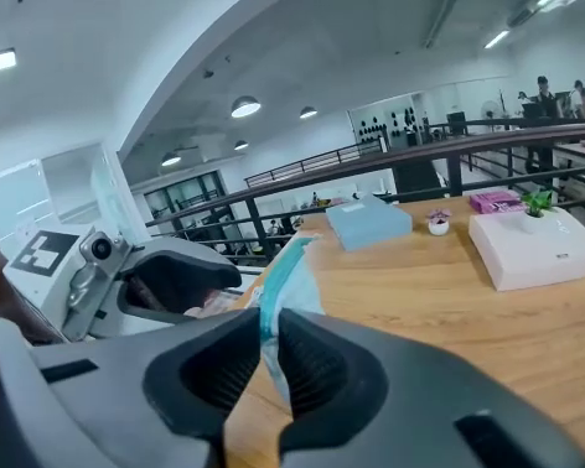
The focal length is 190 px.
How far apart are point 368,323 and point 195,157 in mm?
5620

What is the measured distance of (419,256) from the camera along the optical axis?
47.2 centimetres

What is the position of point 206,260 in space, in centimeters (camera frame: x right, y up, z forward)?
(-6.8, -2.2, 13.9)

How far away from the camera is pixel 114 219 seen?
2.362m

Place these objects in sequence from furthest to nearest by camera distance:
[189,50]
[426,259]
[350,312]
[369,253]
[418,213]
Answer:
[189,50] → [418,213] → [369,253] → [426,259] → [350,312]

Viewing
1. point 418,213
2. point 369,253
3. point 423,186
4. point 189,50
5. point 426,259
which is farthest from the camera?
point 423,186

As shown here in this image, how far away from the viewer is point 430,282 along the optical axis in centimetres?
38.3

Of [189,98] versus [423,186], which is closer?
[189,98]

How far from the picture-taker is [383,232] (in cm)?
59.1

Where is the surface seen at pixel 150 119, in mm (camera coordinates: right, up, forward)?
(-1565, 1257, 1508)

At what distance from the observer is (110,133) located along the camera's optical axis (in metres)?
1.668

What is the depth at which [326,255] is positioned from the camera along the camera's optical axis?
0.633 m

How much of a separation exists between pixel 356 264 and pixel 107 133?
10.662ft

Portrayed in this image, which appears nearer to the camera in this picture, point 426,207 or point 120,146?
point 426,207

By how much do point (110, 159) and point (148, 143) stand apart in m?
2.920

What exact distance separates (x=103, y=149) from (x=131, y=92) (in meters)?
1.004

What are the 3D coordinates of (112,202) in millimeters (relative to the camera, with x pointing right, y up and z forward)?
(-2753, 427, 2105)

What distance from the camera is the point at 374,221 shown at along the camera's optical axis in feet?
2.032

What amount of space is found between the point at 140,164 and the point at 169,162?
3.357ft

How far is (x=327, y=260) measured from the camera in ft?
1.979

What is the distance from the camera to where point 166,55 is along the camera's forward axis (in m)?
0.898

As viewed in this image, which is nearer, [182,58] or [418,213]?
[418,213]

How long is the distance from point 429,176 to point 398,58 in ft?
10.925
